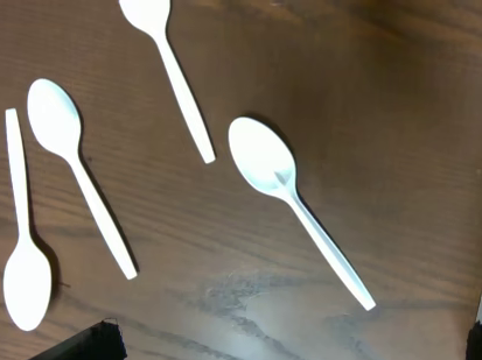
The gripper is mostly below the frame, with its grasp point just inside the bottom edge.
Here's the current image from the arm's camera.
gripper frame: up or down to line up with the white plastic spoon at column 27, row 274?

down

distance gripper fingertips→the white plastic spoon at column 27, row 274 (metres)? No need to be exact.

0.27 metres

